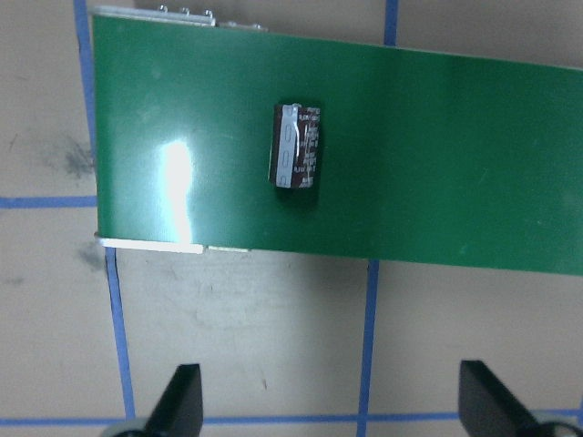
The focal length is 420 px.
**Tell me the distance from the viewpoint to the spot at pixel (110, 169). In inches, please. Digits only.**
10.6

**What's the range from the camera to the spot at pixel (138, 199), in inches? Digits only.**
10.8

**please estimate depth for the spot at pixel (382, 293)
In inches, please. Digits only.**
14.2

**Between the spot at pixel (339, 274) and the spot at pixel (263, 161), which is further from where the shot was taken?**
spot at pixel (339, 274)

